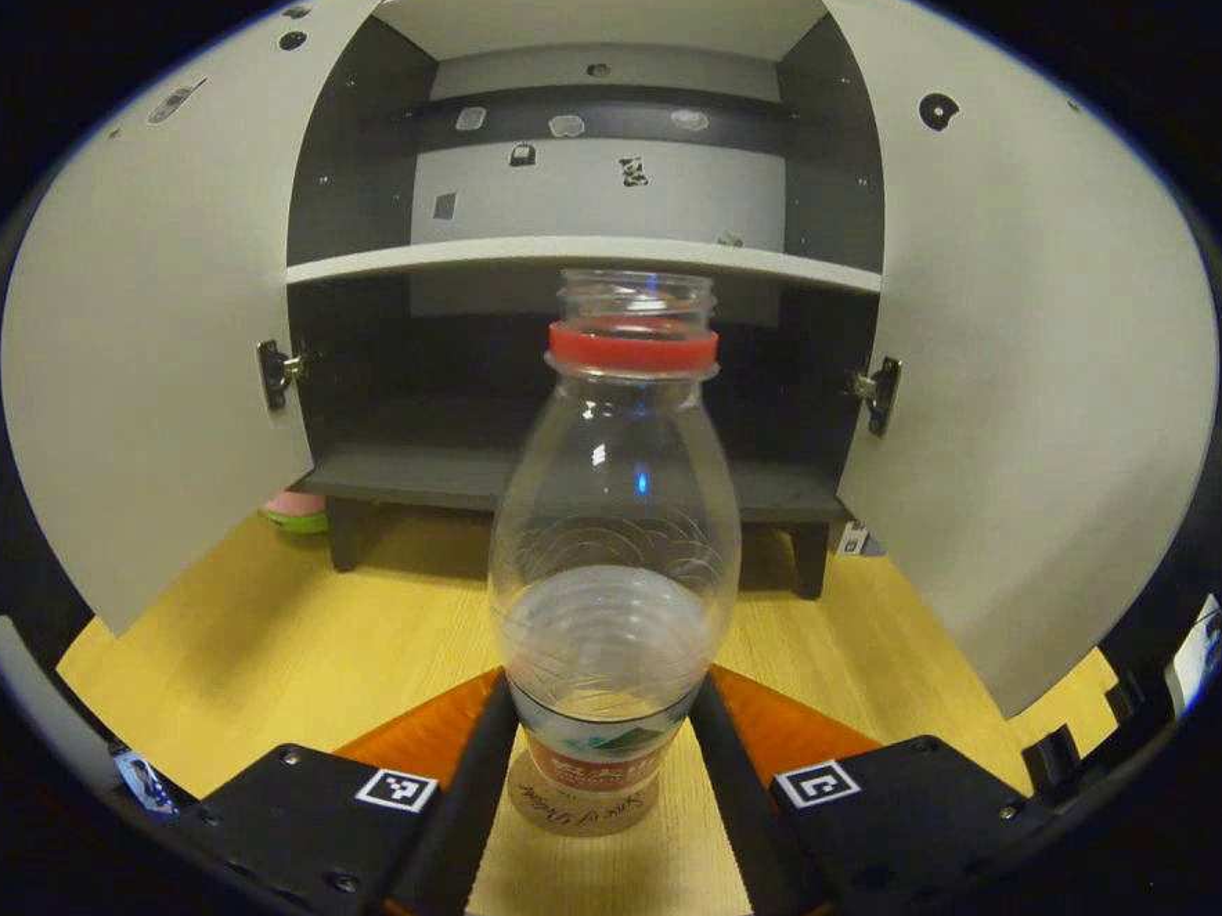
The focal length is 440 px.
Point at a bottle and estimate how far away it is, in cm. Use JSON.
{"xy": [616, 540], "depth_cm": 7.8}
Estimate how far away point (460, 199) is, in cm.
43.9
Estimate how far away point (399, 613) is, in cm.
32.4
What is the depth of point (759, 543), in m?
0.436
